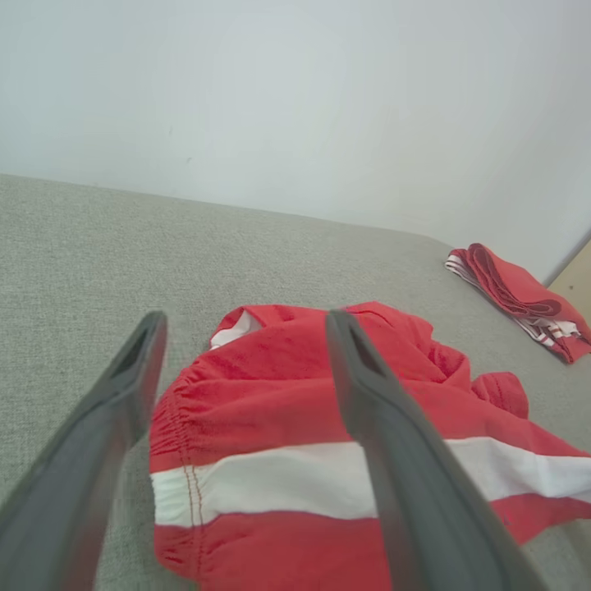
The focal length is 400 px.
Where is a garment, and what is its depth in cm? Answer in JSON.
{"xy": [542, 313], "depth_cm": 45.6}
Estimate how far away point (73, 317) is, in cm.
23.3
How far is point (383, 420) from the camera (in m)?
0.07
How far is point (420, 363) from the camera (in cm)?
23.2
